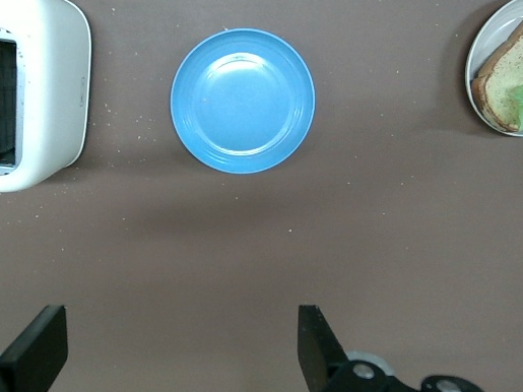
On a round trip from its current spot to the toaster and back, does the gripper's outbound leg head left in the camera view? Answer: yes
Which way should the toaster slide to get closer to the centre of the photo, left or right? Answer: right
